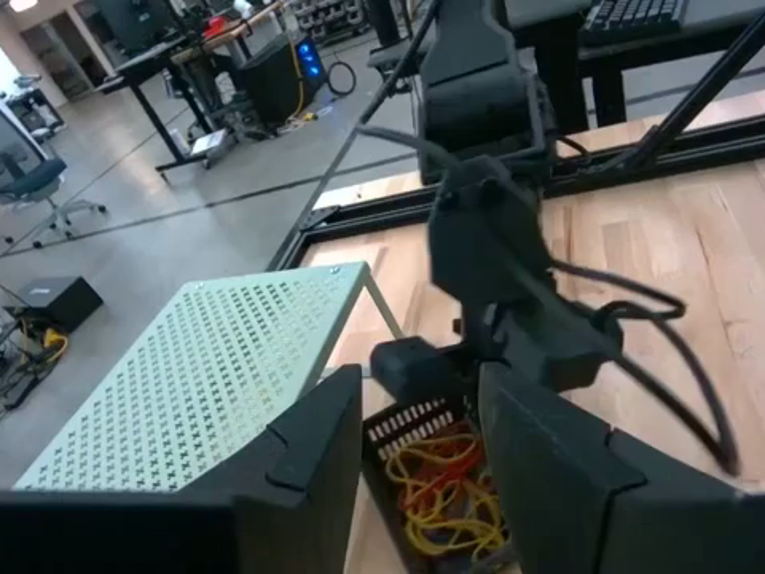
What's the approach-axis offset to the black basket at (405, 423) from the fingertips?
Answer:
27.8cm.
